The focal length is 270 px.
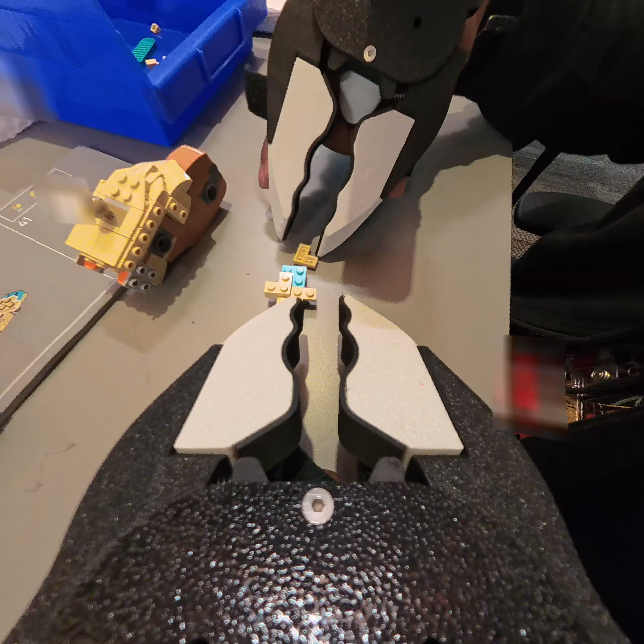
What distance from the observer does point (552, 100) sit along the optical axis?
0.213 m

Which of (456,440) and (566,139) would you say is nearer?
(456,440)

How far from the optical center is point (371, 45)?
0.422ft

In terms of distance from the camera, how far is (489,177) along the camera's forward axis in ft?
0.782

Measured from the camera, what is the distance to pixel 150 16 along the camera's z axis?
312 mm

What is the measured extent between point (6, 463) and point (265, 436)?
0.169m

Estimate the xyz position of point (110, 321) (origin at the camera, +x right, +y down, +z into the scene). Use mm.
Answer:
(-134, -1, 171)

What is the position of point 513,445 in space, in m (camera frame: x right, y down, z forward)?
(0.045, 0.029, 0.063)

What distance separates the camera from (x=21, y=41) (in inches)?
7.26

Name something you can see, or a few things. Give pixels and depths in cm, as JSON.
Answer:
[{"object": "blue bin", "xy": [122, 69], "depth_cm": 18.2}]

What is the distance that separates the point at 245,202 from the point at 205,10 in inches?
10.35

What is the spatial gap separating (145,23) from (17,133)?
21.2 centimetres

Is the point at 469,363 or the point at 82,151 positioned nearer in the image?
the point at 469,363

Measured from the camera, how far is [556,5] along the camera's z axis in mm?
173

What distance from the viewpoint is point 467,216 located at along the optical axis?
21.9 centimetres

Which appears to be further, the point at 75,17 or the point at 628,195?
the point at 628,195

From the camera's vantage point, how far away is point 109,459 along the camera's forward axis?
6.0 centimetres

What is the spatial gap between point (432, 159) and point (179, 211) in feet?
0.720
